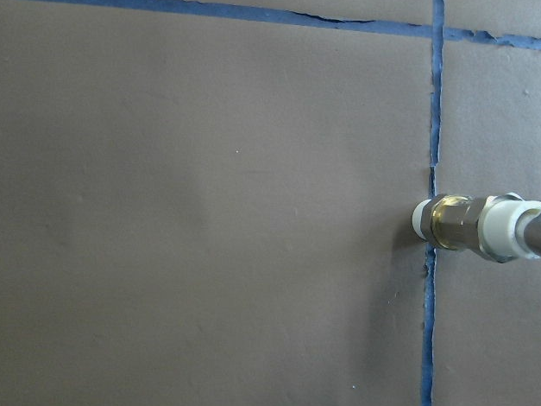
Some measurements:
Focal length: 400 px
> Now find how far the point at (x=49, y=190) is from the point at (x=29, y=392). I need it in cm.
13.8 centimeters
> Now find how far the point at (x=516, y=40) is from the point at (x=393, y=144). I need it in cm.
14.1 centimeters
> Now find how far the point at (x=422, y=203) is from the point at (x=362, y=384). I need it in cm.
14.8 centimeters
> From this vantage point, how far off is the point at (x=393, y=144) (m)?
0.312 meters
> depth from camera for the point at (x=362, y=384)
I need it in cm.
30.9 centimeters
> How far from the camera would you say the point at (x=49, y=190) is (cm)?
27.1 centimeters
